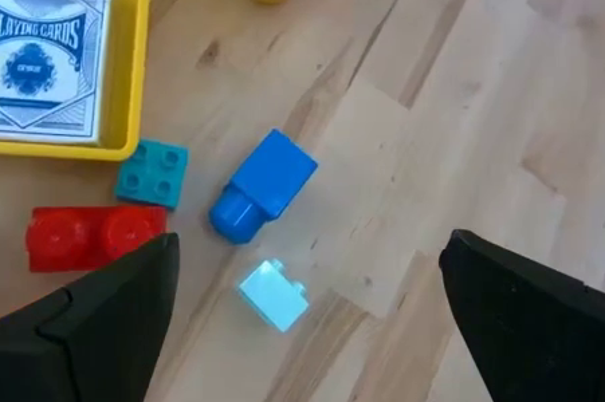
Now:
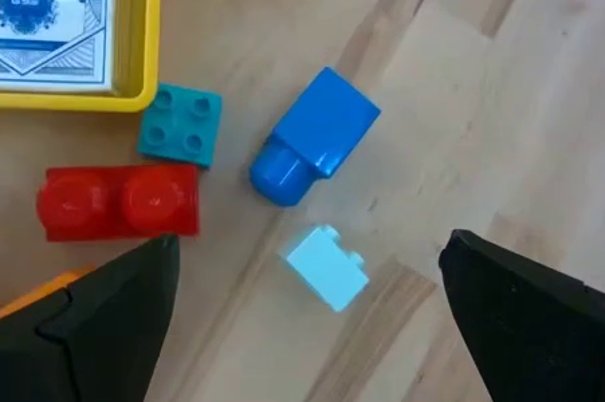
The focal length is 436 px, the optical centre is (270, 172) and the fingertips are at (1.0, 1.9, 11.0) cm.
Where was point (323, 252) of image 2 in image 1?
[271, 281]
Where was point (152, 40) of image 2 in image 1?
[136, 105]
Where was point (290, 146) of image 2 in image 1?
[244, 193]
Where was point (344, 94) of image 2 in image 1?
[288, 150]
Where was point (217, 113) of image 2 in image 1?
[184, 164]
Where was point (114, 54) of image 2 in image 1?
[102, 113]
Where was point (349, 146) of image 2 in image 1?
[292, 193]
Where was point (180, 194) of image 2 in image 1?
[151, 230]
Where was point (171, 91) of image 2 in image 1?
[146, 145]
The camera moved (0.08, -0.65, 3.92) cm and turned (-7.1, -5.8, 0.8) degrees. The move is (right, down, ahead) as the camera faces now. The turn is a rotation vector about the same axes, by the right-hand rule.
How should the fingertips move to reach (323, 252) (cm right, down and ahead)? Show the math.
Match in image 1: (271, 281)
Lens distortion: small
Without the rotation = (271, 281) rotated by (7.1, 5.8, -0.8) degrees = (316, 225)
Shift in y = 225 - 252 = -27 px
Pixels from centre = 225 - 172 = 53 px
Depth = (focal length × move down - pixels from centre × move ahead) / shift = (436 × (-0.65) - 53 × 3.92) / (-27) = (-283.4 - 207.76) / (-27) = -491.16 / (-27) = 18.2 cm
Right of the camera = (x - centre x) × depth / focal length = (323 - 270) × 18.2 / 436 = 2.2 cm
Down from the camera = (y - centre y) × depth / focal length = (252 - 172) × 18.2 / 436 = 3.3 cm
Offset = (right, down, depth) - fingertips = (2.2, 3.3, 18.2) - (1.0, 1.9, 11.0) = (1.2, 1.4, 7.2) cm
Between the fingers? no
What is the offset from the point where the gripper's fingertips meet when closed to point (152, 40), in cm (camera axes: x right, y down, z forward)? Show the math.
Match in image 1: (136, 105)
Lens distortion: small
Without the rotation = (136, 105) rotated by (7.1, 5.8, -0.8) degrees = (179, 52)
Shift in x = 179 - 152 = 27 px
Pixels from centre = 179 - 270 = -91 px
Depth = (focal length × move right - pixels from centre × move ahead) / shift = (436 × 0.08 - (-91) × 3.92) / 27 = (34.88 - (-356.72)) / 27 = 391.6 / 27 = 14.5 cm
Right of the camera = (x - centre x) × depth / focal length = (152 - 270) × 14.5 / 436 = -3.9 cm
Down from the camera = (y - centre y) × depth / focal length = (40 - 172) × 14.5 / 436 = -4.4 cm
Offset = (right, down, depth) - fingertips = (-3.9, -4.4, 14.5) - (1.0, 1.9, 11.0) = (-4.9, -6.3, 3.5) cm
Between the fingers? no
